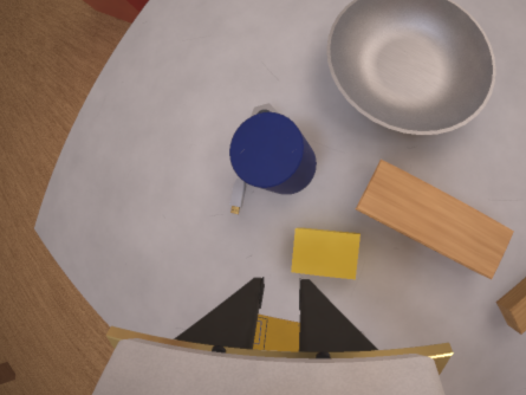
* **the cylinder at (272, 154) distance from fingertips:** 97mm
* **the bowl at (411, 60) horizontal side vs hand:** right
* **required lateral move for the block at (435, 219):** right
